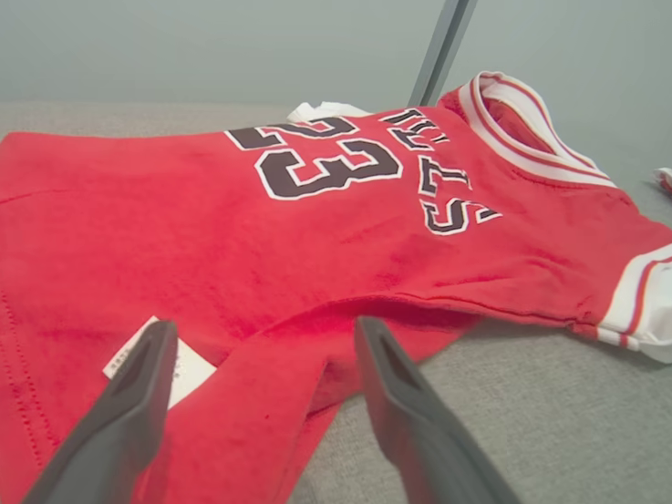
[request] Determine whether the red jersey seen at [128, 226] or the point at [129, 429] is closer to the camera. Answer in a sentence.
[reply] The point at [129, 429] is the nearer one.
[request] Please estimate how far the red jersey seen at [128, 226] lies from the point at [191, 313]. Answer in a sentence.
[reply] I get 5.1 cm.
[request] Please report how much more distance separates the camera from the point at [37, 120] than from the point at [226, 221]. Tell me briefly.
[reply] Estimated 8.4 cm.
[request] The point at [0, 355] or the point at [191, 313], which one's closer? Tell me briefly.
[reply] Looks like the point at [0, 355].
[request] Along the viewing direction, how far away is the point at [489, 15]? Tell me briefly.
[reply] Close to 78.9 cm.
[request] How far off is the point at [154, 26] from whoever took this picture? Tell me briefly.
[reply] Maybe 57.4 cm.
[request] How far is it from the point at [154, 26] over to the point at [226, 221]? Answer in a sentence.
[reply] I get 50.2 cm.
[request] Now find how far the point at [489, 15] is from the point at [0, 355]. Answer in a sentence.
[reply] My estimate is 85.8 cm.
